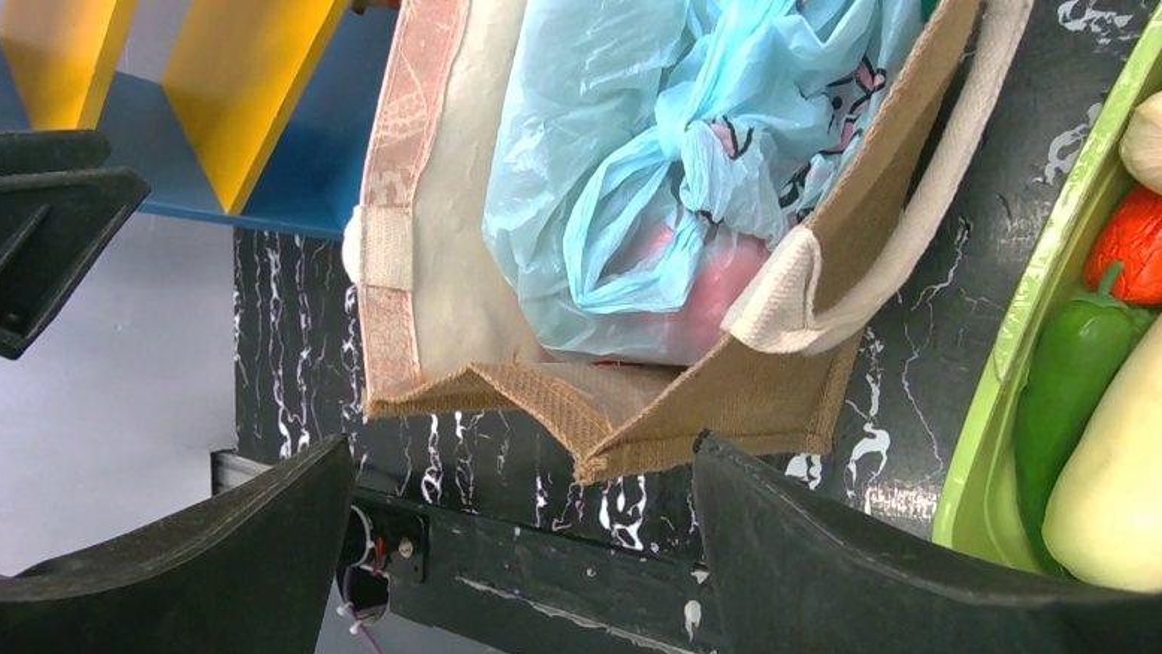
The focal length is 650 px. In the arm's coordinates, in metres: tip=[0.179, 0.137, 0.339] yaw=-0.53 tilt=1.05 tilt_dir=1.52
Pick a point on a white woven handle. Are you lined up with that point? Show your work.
White woven handle: pixel (772, 321)
Where the gripper would land if lowered straight down: (850, 393)
Offset right in the picture ≈ 0.032 m (measured in the arm's xy plane; from this camera angle, the point appears left of the landing spot)
Offset up in the picture ≈ 0.032 m
Picture right, in the arm's axes = (cos(yaw), sin(yaw)) = (cos(-0.53), sin(-0.53)) = (0.863, -0.506)
Picture up, in the arm's axes = (-sin(yaw), cos(yaw)) = (0.506, 0.863)
Move = offset right × picture right + offset up × picture up = 0.032 × (0.863, -0.506) + 0.032 × (0.506, 0.863) = (0.044, 0.011) m
New position = tip + move = (0.179, 0.137) + (0.044, 0.011) = (0.223, 0.148) m
Length of the move = √(0.044² + 0.011²) = 0.045 m
Lined up (within 0.02 m)? 0.045 ≥ 0.02, so no
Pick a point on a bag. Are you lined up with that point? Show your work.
Bag: pixel (610, 424)
Where the gripper would land if lowered straight down: (850, 393)
Offset right in the picture ≈ -0.027 m
Offset up in the picture ≈ -0.002 m
Picture right, in the arm's axes = (cos(yaw), sin(yaw)) = (cos(-0.53), sin(-0.53)) = (0.863, -0.506)
Picture up, in the arm's axes = (-sin(yaw), cos(yaw)) = (0.506, 0.863)
Move = offset right × picture right + offset up × picture up = -0.027 × (0.863, -0.506) + (-0.002) × (0.506, 0.863) = (-0.024, 0.012) m
New position = tip + move = (0.179, 0.137) + (-0.024, 0.012) = (0.155, 0.149) m
Length of the move = √((-0.024)² + 0.012²) = 0.027 m
Lined up (within 0.02 m)? 0.027 ≥ 0.02, so no
